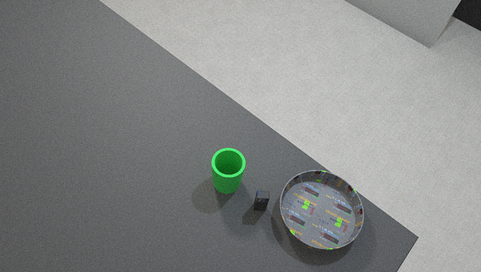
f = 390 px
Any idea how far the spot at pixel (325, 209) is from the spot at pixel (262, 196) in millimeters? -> About 124 millimetres.
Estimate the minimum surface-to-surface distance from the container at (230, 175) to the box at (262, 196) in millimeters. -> About 35 millimetres.
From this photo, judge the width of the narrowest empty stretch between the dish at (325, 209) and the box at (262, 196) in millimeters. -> About 20 millimetres.
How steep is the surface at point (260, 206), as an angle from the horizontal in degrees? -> About 90 degrees.
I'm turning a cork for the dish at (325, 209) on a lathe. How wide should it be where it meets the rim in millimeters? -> About 139 millimetres.
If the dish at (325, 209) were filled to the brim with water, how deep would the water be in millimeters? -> About 23 millimetres.
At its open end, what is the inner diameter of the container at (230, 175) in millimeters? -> About 47 millimetres.
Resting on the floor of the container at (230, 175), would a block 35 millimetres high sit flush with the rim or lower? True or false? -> True.
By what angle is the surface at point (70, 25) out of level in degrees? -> About 0 degrees.
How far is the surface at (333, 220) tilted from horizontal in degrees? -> About 0 degrees.
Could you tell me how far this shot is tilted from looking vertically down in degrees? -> About 34 degrees.
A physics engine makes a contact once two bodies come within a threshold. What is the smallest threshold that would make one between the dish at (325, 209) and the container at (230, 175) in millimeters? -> About 72 millimetres.
